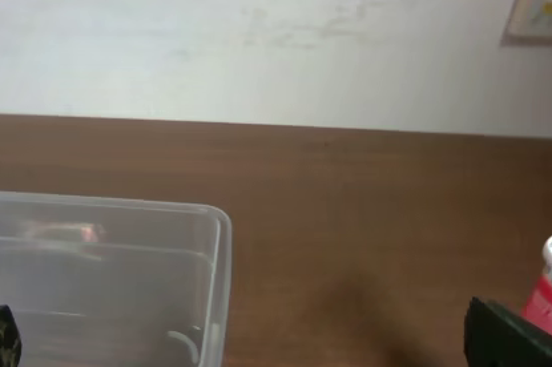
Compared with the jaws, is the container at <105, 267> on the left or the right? Looks like left.
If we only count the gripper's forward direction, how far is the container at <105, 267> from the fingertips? It's 16.6 centimetres.
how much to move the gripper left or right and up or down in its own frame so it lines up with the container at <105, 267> Go 8.2 centimetres left and 11.0 centimetres down.
